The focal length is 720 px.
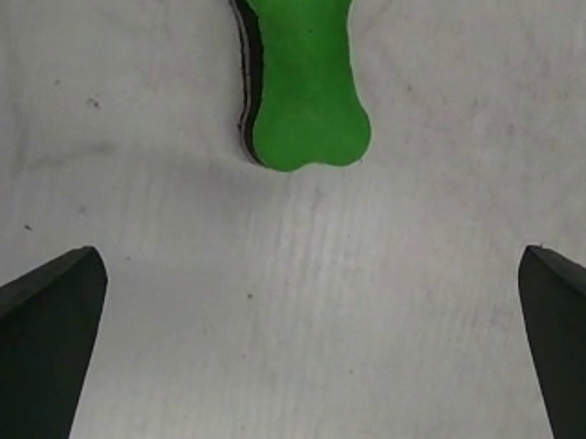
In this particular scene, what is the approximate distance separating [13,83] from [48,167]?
0.03m

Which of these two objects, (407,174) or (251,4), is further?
(407,174)

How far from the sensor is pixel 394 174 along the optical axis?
256mm

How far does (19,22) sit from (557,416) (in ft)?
0.59

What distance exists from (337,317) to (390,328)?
21 millimetres

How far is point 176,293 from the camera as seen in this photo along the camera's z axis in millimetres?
237

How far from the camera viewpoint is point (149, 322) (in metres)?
0.23

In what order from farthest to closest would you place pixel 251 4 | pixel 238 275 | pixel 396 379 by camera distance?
pixel 396 379, pixel 238 275, pixel 251 4

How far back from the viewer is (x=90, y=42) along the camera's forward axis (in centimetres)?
22.0

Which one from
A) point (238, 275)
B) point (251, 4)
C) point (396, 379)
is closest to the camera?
point (251, 4)

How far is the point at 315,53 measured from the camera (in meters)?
0.22

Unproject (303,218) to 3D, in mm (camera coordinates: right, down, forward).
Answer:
(4, 0, 247)

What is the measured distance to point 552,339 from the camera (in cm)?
13.0

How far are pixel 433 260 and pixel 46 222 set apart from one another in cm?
13.5

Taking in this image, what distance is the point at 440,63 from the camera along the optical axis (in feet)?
0.84

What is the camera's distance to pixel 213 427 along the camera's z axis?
9.66 inches

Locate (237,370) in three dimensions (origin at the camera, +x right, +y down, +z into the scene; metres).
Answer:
(-0.019, 0.051, 0.246)

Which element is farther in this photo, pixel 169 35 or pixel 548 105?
pixel 548 105

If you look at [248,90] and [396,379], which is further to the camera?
[396,379]

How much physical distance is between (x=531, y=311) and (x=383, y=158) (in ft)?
0.39

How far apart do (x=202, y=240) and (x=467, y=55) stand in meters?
0.12

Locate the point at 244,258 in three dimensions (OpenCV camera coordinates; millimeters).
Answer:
(-16, 13, 242)

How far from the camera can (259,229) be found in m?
0.24
